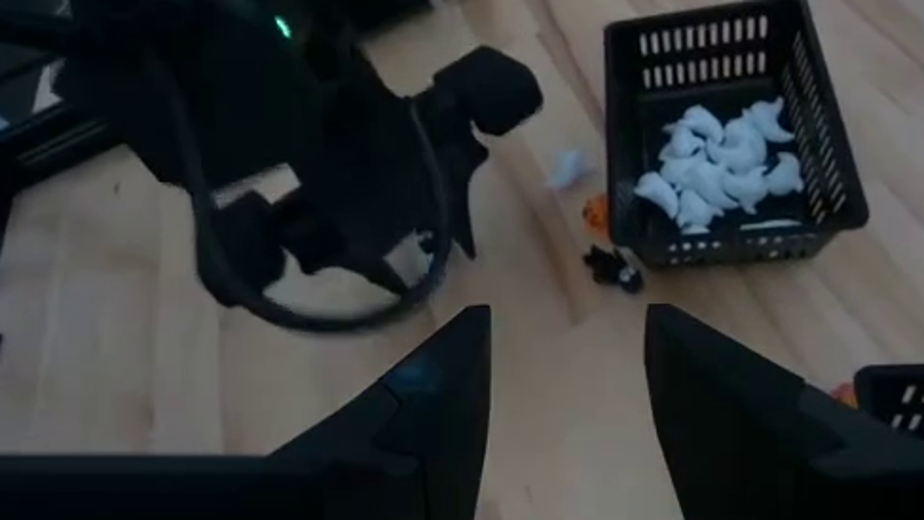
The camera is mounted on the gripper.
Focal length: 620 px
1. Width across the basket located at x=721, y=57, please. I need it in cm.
11.1 cm.
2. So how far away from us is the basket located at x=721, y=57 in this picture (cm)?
37.8 cm.
